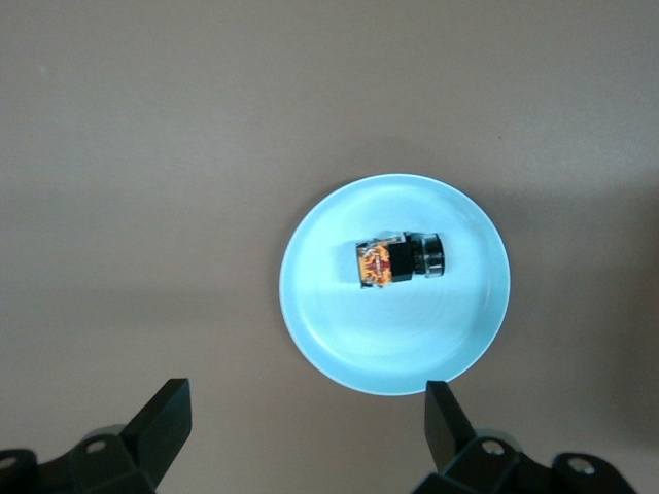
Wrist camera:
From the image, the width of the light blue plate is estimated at 19 centimetres.
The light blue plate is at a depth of 35 centimetres.
